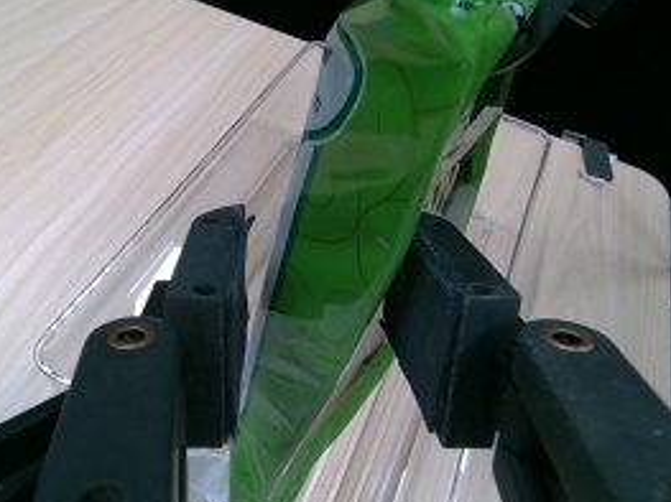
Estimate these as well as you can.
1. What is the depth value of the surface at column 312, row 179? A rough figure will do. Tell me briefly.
I'd say 97 millimeters.
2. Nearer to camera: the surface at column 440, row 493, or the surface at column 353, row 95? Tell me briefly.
The closer one is the surface at column 353, row 95.
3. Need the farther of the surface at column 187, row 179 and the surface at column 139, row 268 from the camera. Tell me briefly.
It would be the surface at column 187, row 179.
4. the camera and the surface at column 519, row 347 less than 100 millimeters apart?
Yes
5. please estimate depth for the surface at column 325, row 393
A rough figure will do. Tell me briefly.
Close to 115 millimeters.
